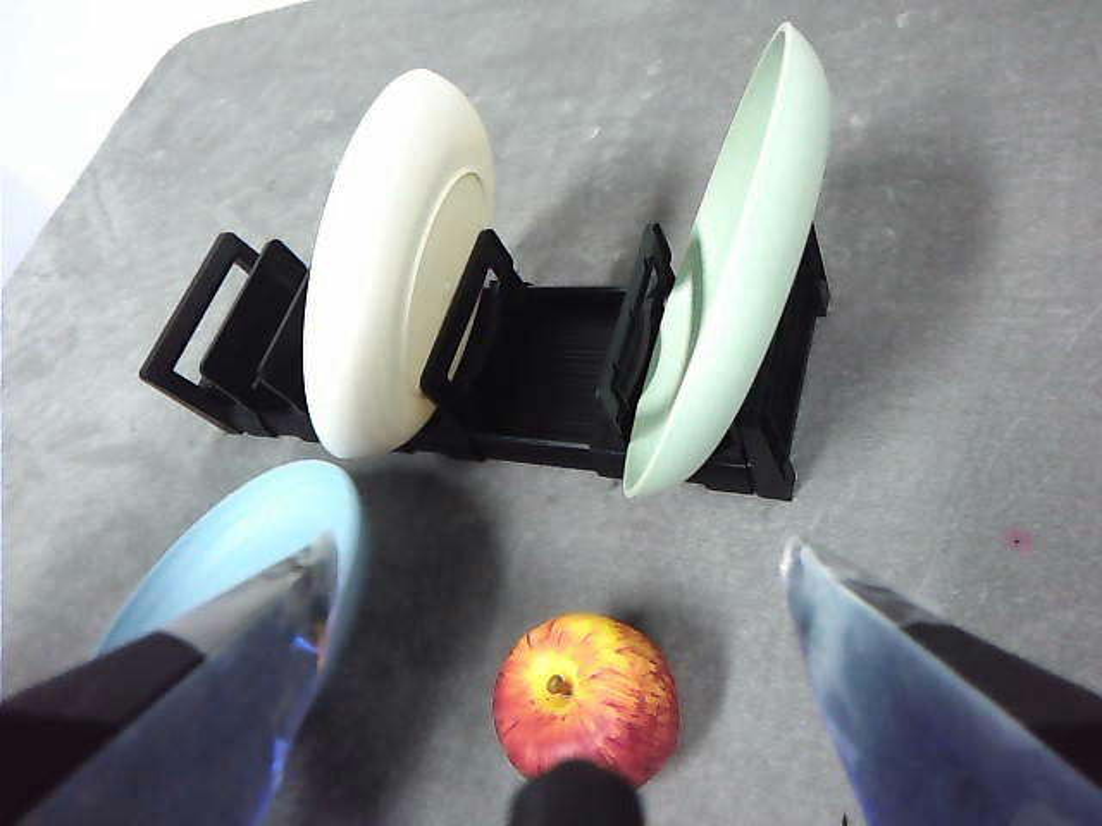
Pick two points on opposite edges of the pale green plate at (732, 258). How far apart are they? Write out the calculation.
True size: about 16.1 cm
Edge pixels: (664, 487), (813, 49)
Size in pixels = sqrt((813 - 664)^2 + (487 - 49)^2) = 463 px
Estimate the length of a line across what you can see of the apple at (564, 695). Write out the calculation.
True size: about 7.4 cm
Edge pixels: (495, 690), (679, 704)
Size in pixels = sqrt((679 - 495)^2 + (704 - 690)^2) = 185 px
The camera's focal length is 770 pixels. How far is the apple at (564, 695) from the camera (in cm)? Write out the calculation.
Depth = focal length * true size / size in pixels = 770 * 7.4 / 185 = 30.8 cm
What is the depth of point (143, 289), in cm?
69.5
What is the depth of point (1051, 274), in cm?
36.7
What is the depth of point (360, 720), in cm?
40.1
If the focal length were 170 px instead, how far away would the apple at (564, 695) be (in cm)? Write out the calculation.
Depth = focal length * true size / size in pixels = 170 * 7.4 / 185 = 6.8 cm
